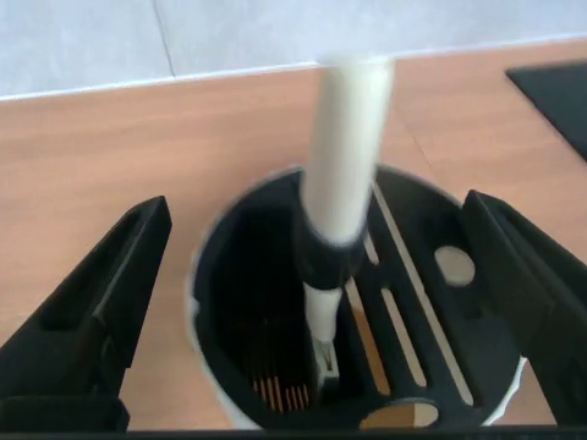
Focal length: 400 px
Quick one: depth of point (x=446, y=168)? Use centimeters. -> 51.6 centimeters
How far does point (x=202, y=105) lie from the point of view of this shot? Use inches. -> 22.8 inches
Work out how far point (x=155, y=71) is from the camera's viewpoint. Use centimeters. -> 62.3 centimeters
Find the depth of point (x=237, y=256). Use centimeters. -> 18.9 centimeters
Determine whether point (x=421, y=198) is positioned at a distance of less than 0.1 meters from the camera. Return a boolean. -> false
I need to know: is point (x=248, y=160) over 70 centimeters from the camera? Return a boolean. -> false
